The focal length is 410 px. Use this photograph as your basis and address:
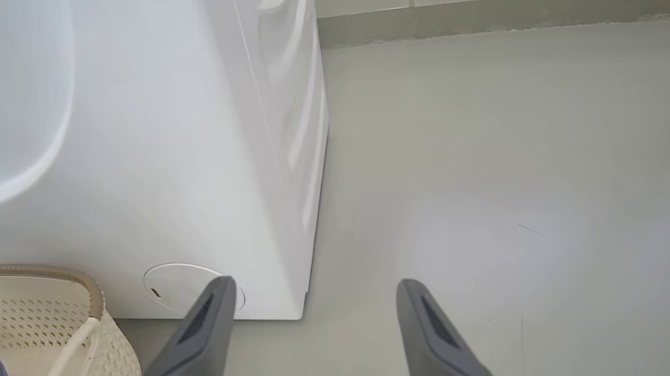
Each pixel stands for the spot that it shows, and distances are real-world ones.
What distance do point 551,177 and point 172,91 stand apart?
51.0 centimetres

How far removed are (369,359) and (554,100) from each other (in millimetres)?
543

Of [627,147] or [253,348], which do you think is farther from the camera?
[627,147]

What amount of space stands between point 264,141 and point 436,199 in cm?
32.3

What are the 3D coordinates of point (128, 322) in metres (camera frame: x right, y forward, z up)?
(-0.253, 0.470, -0.165)

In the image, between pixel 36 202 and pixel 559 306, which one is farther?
pixel 559 306

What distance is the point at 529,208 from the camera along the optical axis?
1.752ft

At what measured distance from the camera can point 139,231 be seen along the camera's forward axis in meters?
0.331

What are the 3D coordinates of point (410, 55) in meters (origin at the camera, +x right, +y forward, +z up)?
(0.154, 0.893, 0.274)

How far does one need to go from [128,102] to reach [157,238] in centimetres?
13.4

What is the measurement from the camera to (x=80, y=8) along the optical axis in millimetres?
209

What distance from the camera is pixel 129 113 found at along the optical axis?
25.1 centimetres

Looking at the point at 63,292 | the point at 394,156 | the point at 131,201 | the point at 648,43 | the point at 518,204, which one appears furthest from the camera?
the point at 648,43

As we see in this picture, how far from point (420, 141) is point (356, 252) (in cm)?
24.6

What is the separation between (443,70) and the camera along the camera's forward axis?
0.831 m

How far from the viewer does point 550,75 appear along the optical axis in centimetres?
76.8

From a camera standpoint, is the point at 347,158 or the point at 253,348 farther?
the point at 347,158

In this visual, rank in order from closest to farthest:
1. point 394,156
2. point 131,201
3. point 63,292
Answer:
point 131,201 < point 63,292 < point 394,156

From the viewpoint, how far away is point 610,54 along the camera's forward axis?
0.801 meters

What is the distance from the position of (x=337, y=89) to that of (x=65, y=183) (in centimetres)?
59.7

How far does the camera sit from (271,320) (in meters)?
0.423

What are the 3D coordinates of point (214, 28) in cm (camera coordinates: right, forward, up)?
(-6.6, 22.6, 8.7)

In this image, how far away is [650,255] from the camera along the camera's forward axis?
1.512 feet
